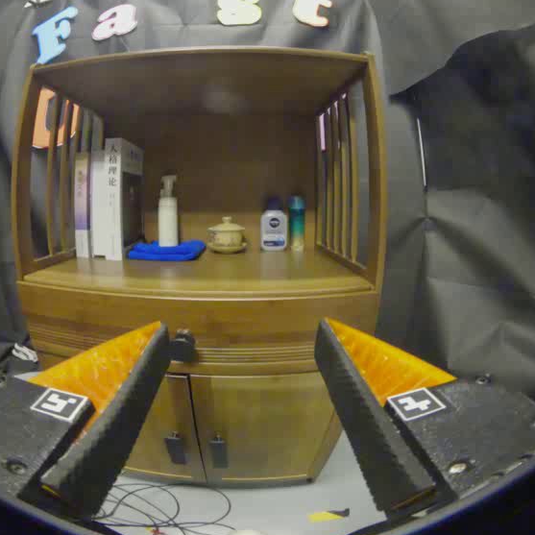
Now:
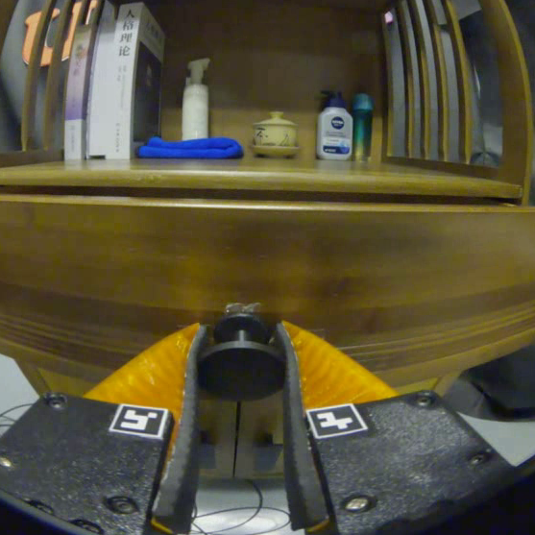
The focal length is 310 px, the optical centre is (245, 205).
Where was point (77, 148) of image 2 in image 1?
[85, 250]
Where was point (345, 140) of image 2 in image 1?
[280, 235]
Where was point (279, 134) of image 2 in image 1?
[227, 238]
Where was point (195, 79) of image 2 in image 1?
[166, 192]
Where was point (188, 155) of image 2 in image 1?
[162, 258]
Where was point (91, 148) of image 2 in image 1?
[95, 250]
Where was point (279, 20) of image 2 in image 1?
[231, 134]
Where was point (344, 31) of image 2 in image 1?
[284, 138]
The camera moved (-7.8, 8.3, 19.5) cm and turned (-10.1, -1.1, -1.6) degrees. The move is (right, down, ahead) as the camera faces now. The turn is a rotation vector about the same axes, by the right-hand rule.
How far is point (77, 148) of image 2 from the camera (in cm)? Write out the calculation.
Match in image 1: (85, 250)
Lens distortion: too large to triangulate
Depth ~ 38.0 cm
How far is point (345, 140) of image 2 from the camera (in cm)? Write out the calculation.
Match in image 1: (280, 235)
Lens distortion: too large to triangulate
Depth ~ 50.7 cm
